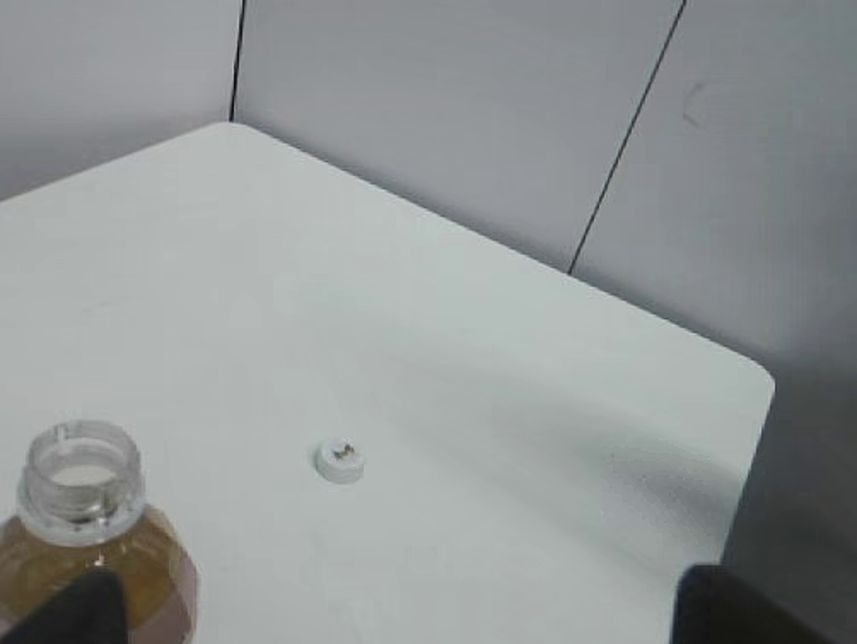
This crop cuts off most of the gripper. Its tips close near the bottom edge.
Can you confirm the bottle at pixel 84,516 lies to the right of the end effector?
nope
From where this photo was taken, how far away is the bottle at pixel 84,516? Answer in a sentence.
Its depth is about 8.0 in.
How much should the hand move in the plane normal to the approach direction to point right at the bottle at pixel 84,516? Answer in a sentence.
You'd move 3.0 in to the left and 1.1 in down.
